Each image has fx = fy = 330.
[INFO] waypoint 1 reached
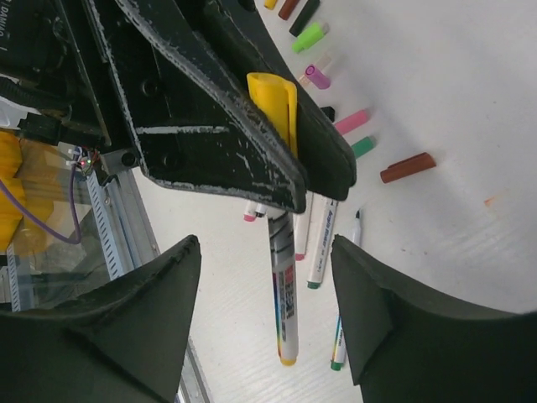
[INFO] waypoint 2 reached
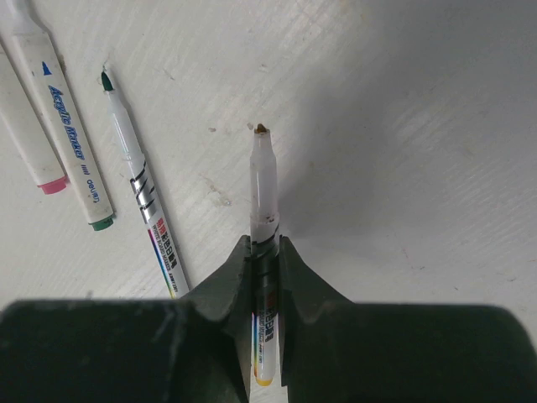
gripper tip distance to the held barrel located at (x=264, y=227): 3.7 cm
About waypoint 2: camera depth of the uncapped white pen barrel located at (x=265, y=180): 10.8 cm
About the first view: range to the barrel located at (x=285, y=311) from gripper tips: 3.1 cm
